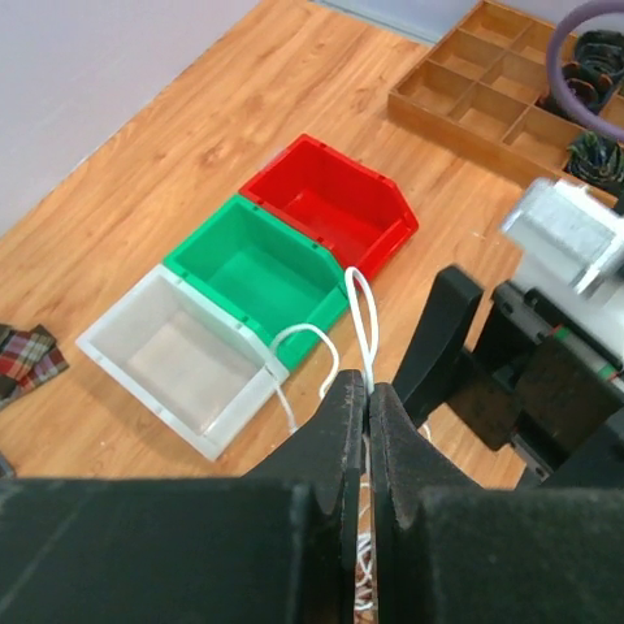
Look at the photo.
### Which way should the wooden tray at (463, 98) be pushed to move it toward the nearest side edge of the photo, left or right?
right

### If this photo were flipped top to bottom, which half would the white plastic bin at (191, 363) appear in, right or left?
left

